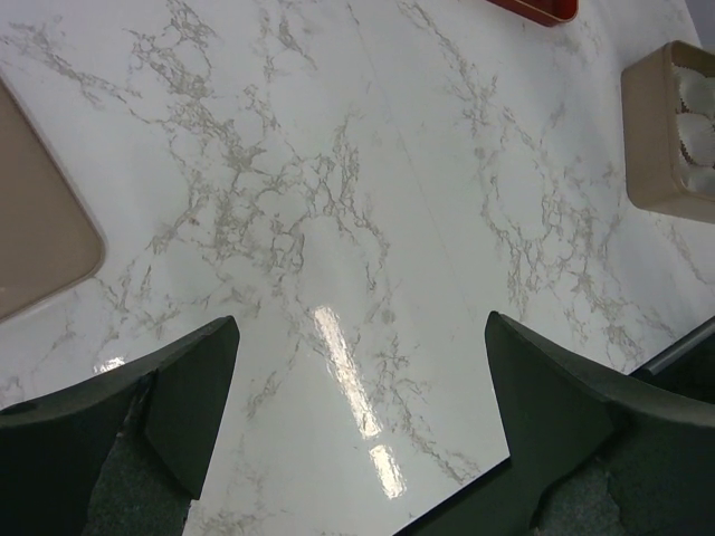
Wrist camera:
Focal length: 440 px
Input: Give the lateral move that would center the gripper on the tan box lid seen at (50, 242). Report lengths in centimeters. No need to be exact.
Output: 21 left
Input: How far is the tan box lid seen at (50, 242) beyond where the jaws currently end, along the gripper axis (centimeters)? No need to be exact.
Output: 12
